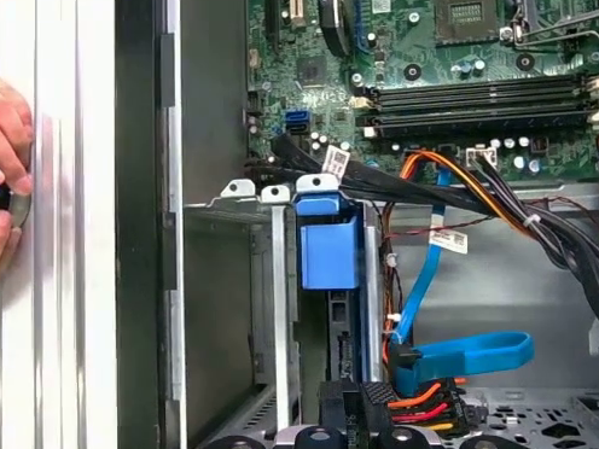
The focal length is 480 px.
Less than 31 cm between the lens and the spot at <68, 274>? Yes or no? no
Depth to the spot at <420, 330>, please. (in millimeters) 342 mm or so.
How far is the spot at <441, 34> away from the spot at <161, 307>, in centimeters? Roughly 26.1 cm.
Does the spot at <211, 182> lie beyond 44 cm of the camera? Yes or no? no
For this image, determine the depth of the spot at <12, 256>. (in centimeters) Roughly 42.2 cm.
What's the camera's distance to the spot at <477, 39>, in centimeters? Around 32.0 cm.
